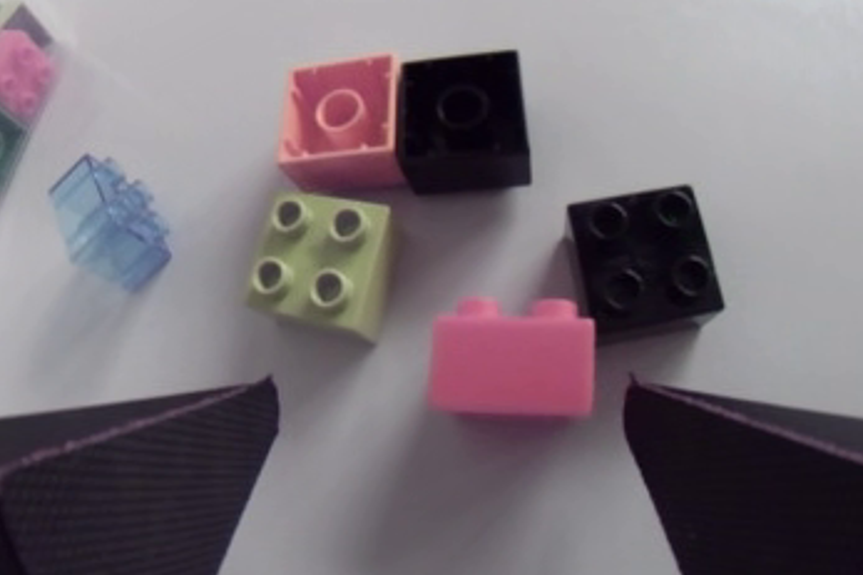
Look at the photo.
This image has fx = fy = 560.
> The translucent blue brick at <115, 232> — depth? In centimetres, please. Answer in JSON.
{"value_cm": 14.1}
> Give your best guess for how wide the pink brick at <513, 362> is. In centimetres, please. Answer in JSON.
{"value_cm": 1.9}
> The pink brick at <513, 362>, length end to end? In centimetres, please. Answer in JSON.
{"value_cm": 3.2}
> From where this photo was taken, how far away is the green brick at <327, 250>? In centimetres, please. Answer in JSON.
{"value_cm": 13.5}
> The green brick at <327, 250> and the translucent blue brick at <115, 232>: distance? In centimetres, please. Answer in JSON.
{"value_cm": 6.6}
